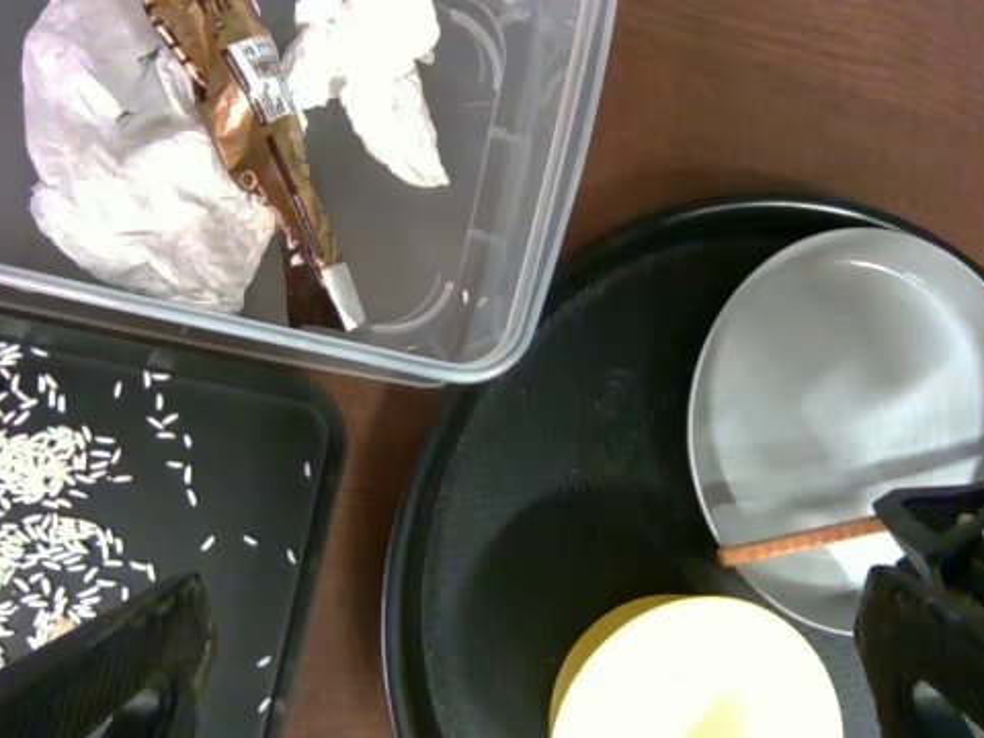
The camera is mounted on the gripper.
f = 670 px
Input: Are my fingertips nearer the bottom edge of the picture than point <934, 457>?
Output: yes
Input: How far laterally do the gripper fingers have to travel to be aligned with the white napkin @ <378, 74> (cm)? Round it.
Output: left by 6cm
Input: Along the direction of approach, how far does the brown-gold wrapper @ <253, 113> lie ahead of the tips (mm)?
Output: 183mm
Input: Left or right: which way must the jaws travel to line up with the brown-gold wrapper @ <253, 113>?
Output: left
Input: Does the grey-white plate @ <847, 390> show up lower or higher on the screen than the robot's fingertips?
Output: higher
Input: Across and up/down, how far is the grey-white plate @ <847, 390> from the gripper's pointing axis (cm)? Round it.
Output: right by 15cm, then down by 8cm
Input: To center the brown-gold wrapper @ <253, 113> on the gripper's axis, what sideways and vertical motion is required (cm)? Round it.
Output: left by 10cm, then up by 5cm
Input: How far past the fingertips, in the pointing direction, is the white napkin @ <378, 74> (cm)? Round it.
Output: 21cm
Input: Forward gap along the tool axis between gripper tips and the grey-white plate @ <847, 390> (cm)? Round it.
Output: 22cm
